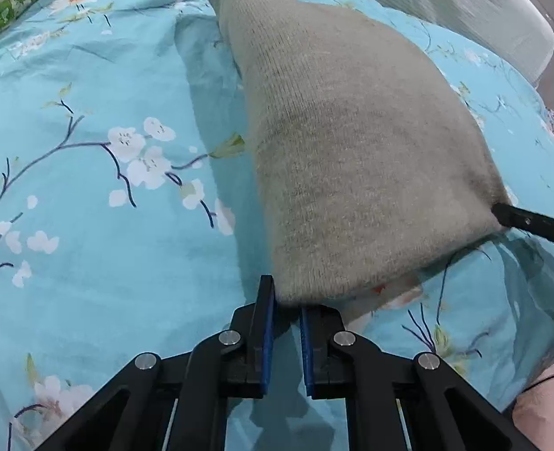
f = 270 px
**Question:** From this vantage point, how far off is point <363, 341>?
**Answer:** 3.1 in

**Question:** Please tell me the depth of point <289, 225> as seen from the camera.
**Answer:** 4.1 in

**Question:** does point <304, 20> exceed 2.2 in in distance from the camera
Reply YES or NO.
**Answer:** YES

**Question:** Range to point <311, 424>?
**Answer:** 3.9 in

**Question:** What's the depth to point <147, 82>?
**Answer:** 6.6 in

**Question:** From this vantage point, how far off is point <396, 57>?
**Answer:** 6.4 in

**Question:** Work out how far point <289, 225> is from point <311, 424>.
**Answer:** 3.5 in

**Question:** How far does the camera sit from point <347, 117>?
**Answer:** 4.3 in

